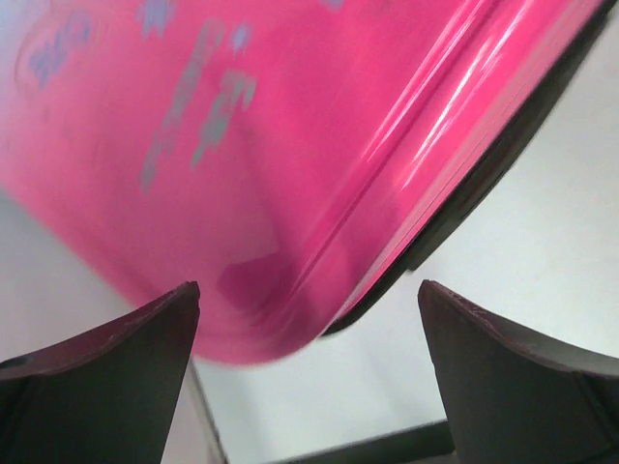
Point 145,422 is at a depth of 3.9 in.
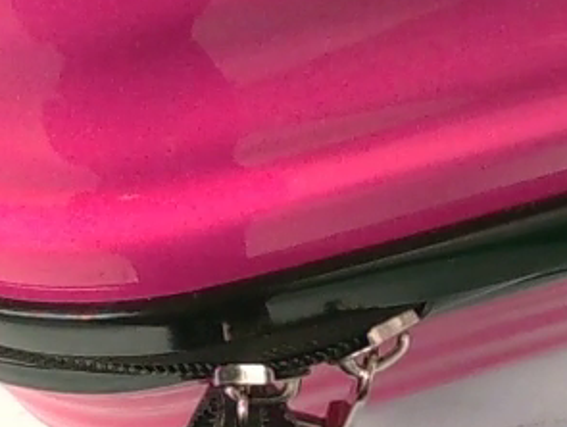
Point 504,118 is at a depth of 3.9 in.
